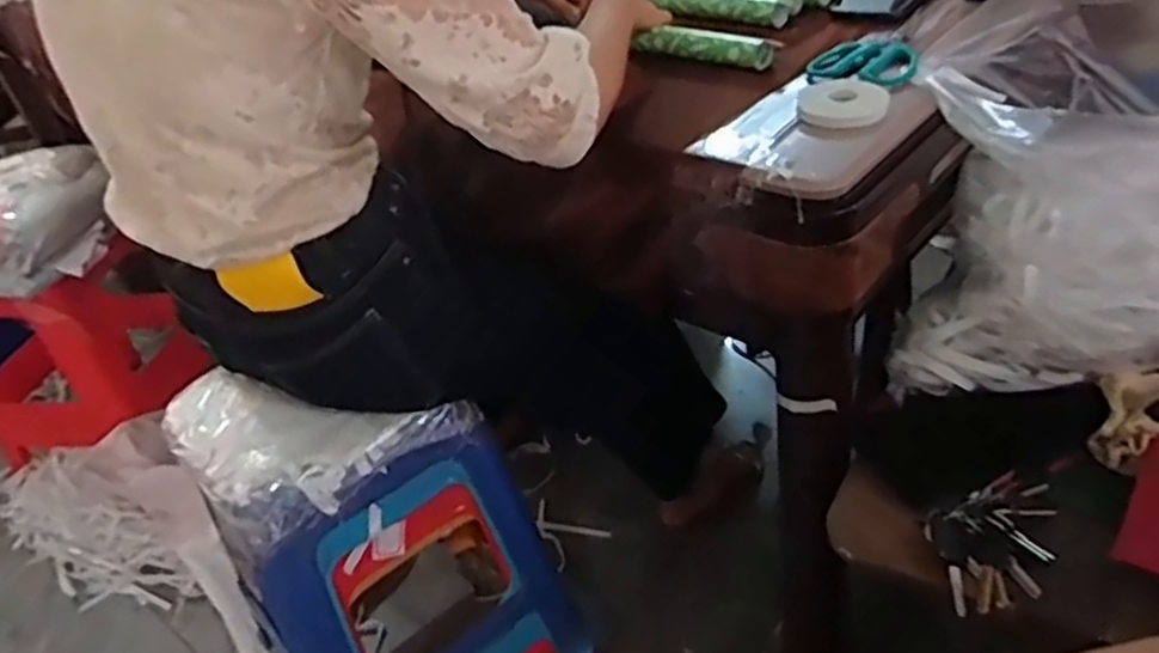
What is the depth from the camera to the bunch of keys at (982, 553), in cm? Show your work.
Edges: (925, 535), (1049, 488)
Physical size parallel to the image plane ≈ 10.5 cm
Size in the image = sqrt((1049 - 925)^2 + (535 - 488)^2) = 133 px
Focal length ≈ 850 px
Distance = focal length * physical size / size in the image = 850 * 10.5 / 133 = 67.1 cm
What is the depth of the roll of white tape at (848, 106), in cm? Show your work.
Edges: (796, 109), (890, 98)
Physical size parallel to the image plane ≈ 8.1 cm
Size in the image = sqrt((890 - 796)^2 + (109 - 98)^2) = 95 px
Distance = focal length * physical size / size in the image = 850 * 8.1 / 95 = 72.5 cm
